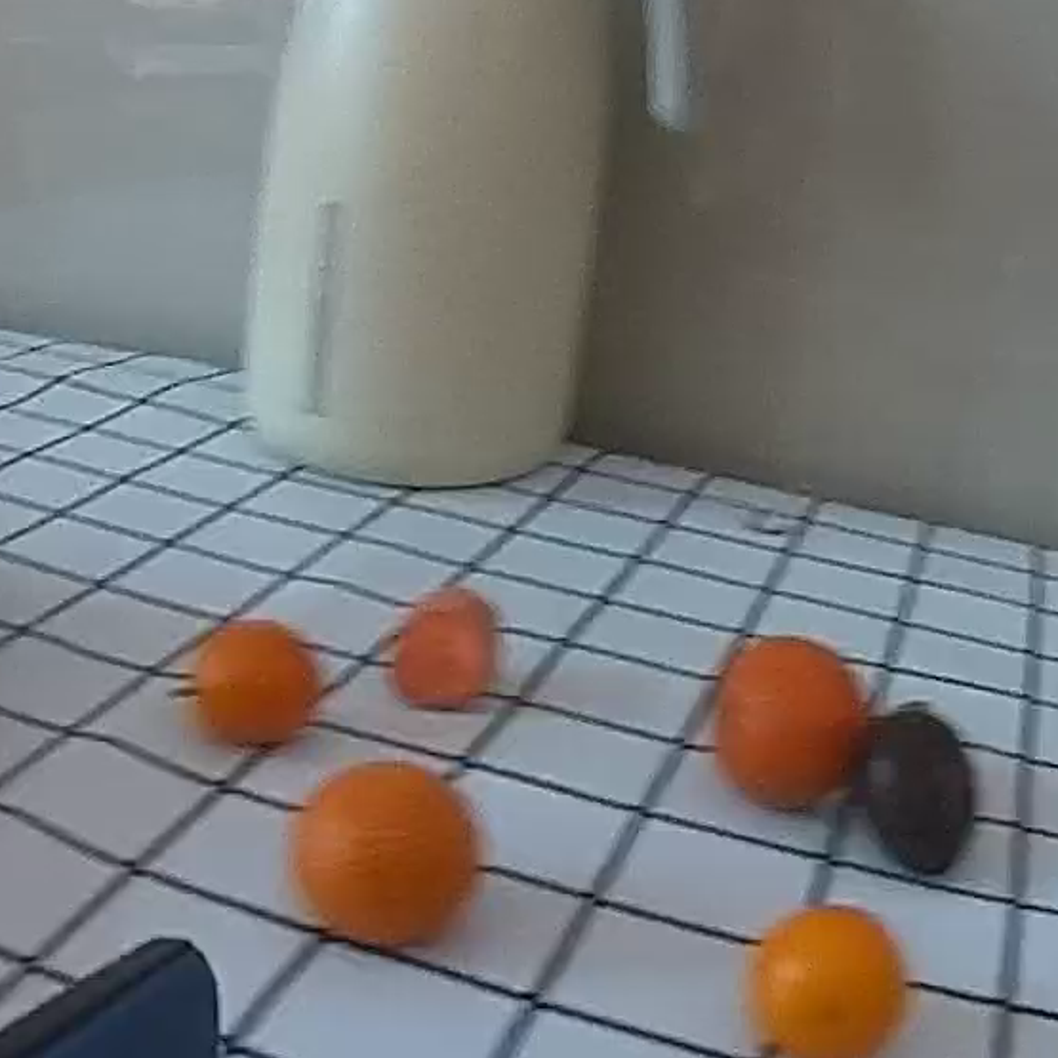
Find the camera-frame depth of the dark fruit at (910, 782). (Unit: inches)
13.6 inches from the camera.
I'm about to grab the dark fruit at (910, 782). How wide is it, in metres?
Maybe 0.030 metres.
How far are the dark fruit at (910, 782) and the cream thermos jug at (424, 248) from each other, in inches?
About 11.2 inches, straight-line.
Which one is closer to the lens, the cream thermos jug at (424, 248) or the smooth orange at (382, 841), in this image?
The smooth orange is closer to the camera.
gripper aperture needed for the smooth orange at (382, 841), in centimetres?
Around 3.9 centimetres, I'd say.
